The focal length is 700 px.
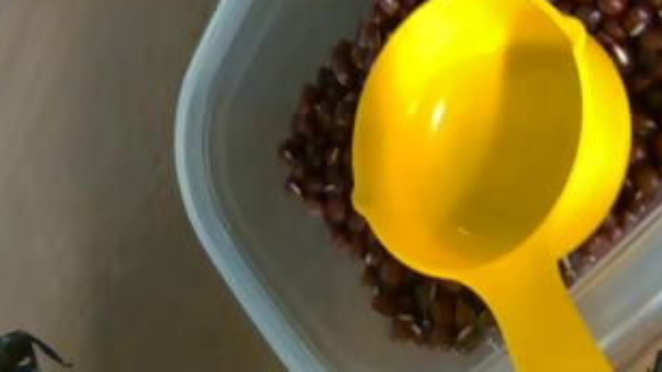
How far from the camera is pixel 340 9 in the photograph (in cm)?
19.0

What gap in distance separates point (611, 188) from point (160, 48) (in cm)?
22.5

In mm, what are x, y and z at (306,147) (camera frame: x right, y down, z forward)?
(-7, -12, 205)

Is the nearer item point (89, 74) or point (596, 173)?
point (596, 173)

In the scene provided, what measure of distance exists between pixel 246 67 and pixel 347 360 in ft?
0.262

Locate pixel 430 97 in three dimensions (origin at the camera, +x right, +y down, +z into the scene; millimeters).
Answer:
(25, -22, 170)

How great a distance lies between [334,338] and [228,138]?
2.39 inches

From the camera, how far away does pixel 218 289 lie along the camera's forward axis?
301 millimetres

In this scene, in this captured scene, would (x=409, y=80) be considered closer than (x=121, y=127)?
Yes

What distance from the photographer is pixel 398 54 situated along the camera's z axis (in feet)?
0.553

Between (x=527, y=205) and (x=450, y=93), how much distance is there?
0.034 m

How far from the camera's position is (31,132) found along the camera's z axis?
1.253 ft

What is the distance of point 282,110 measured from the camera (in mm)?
203

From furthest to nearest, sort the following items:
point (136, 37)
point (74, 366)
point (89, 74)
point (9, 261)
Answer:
point (9, 261) > point (74, 366) > point (89, 74) > point (136, 37)

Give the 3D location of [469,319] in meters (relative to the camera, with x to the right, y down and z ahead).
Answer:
(0.034, 0.032, 0.174)

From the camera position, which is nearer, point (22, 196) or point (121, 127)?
point (121, 127)

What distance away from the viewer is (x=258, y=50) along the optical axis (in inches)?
7.30

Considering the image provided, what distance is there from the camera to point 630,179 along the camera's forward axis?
0.151 meters

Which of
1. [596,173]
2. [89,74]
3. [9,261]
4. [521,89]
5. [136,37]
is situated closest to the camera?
[596,173]

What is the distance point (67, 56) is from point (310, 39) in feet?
0.682

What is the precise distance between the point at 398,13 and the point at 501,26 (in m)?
0.038

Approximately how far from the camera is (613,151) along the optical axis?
5.35 inches

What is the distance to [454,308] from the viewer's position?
179 millimetres
